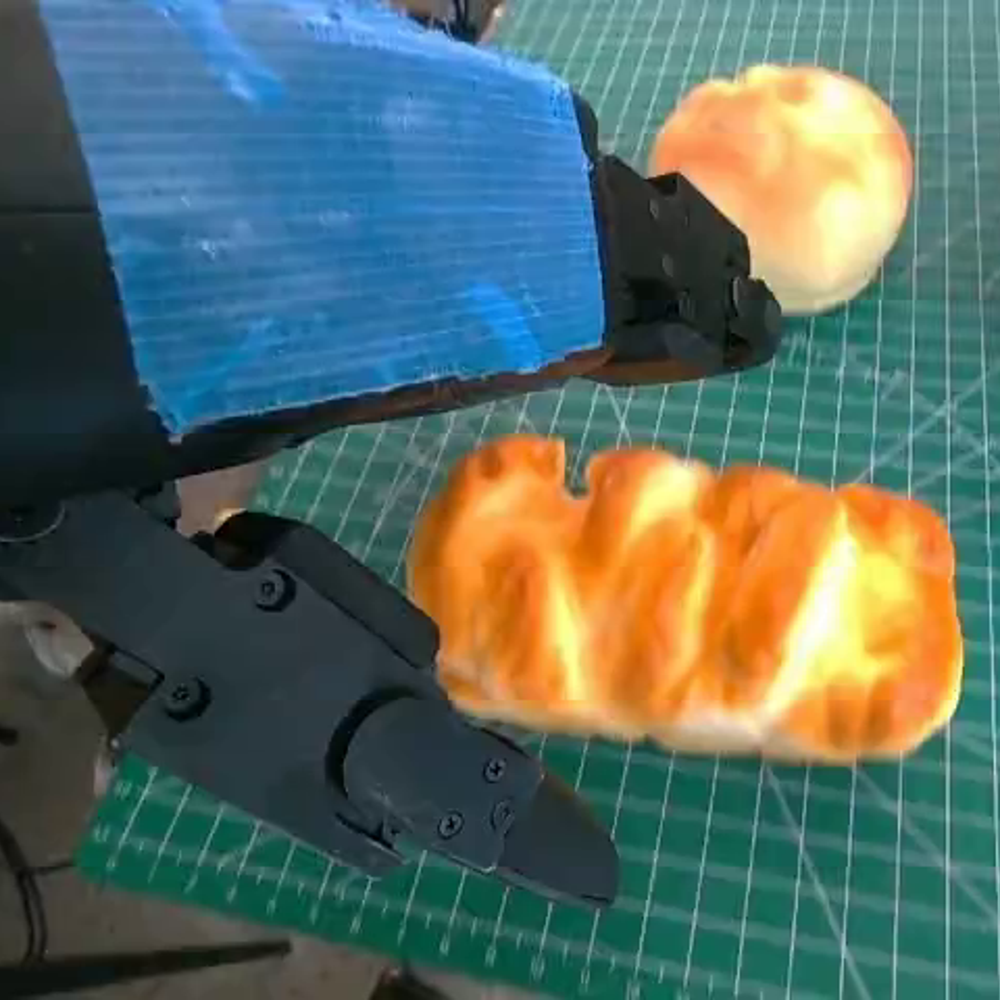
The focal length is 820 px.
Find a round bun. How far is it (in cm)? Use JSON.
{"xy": [792, 176], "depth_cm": 21.6}
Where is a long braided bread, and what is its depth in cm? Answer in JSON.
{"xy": [698, 601], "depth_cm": 15.3}
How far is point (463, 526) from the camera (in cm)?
16.3
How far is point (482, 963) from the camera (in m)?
0.162
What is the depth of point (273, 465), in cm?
23.3
